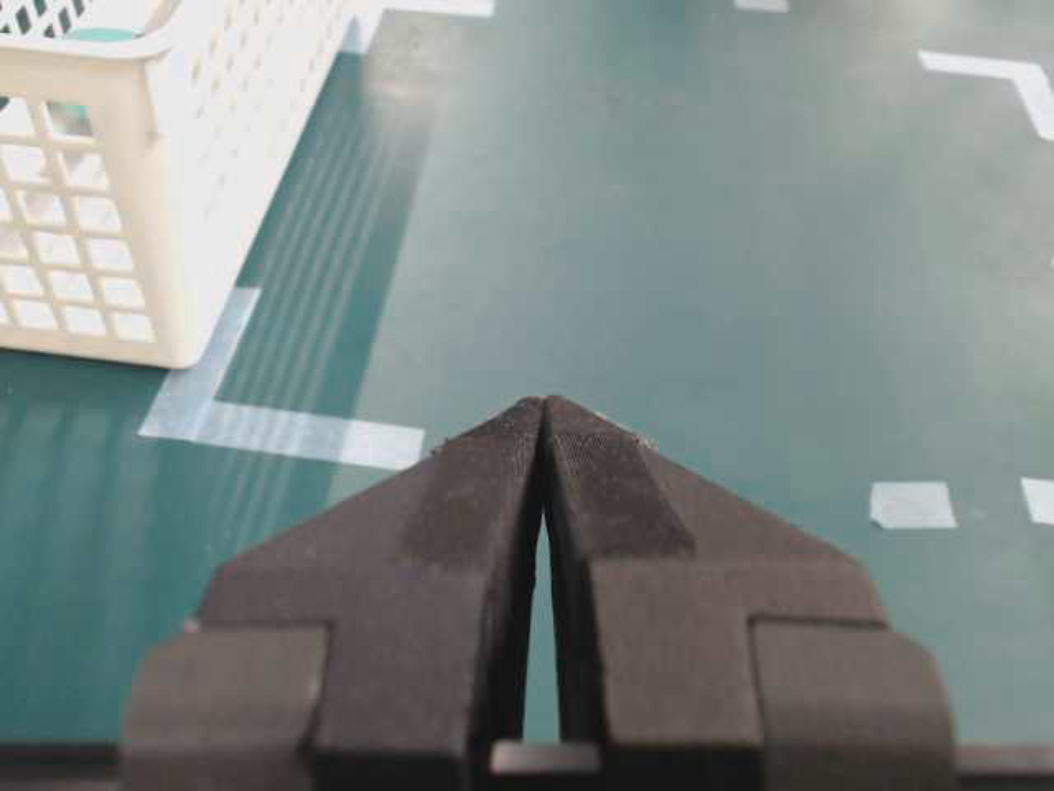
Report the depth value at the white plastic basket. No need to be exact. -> 281 mm
